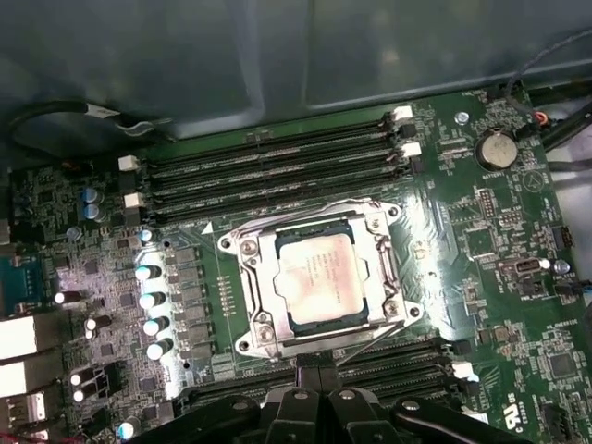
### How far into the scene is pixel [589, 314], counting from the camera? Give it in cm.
Somewhere near 19.7 centimeters.

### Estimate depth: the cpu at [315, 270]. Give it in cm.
The camera is 19.3 centimeters from the cpu at [315, 270].

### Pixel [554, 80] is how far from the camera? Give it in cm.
About 22.8 centimeters.

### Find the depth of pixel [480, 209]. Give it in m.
Estimated at 0.207 meters.

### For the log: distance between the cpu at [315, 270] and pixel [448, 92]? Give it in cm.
Approximately 13.1 centimeters.

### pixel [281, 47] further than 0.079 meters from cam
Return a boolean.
true

